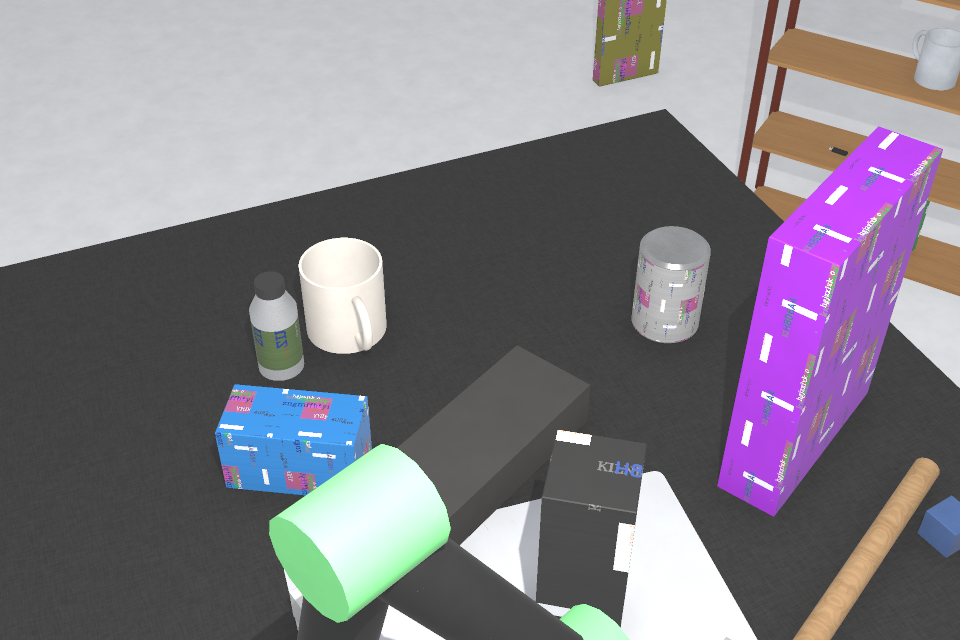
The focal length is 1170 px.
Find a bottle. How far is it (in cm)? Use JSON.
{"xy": [276, 328], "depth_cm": 118.4}
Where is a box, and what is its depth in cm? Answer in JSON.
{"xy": [496, 435], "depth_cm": 109.9}
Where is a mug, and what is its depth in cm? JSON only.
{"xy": [344, 307], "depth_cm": 122.1}
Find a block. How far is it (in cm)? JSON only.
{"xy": [942, 526], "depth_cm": 105.0}
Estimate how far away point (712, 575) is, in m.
1.045
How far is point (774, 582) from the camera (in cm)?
104.1
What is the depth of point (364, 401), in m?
1.101
